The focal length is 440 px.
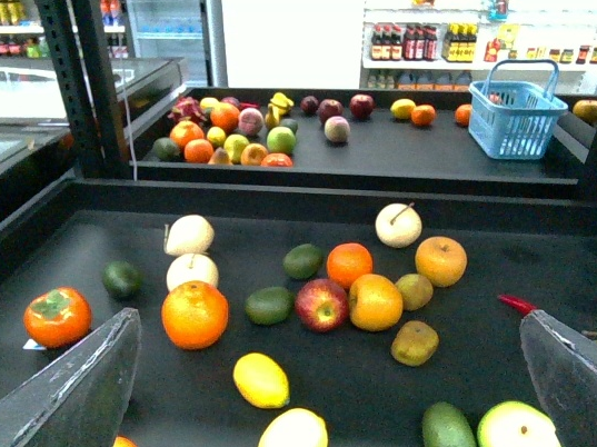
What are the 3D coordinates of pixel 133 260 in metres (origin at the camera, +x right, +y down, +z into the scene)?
(-0.321, 0.073, 0.855)

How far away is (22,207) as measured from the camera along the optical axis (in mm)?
881

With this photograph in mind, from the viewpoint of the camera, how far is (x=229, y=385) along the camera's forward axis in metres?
0.603

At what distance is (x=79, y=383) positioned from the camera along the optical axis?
75 millimetres

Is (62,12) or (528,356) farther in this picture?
(62,12)

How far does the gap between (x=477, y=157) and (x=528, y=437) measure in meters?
1.025

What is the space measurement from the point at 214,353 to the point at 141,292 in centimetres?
20.4

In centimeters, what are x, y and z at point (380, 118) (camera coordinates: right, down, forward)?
(30.9, -39.6, 167.5)

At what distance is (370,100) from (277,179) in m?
0.762

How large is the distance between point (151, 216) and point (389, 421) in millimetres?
690

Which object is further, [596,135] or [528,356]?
[596,135]

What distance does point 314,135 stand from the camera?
1523 mm

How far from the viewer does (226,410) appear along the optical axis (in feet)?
1.871

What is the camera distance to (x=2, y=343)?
0.670m

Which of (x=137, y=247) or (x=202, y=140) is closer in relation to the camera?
(x=137, y=247)

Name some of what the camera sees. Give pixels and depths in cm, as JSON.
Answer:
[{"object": "smaller yellow fruit", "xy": [260, 379], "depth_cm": 56.5}]

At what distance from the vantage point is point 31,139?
1.039 m

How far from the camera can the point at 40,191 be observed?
996mm
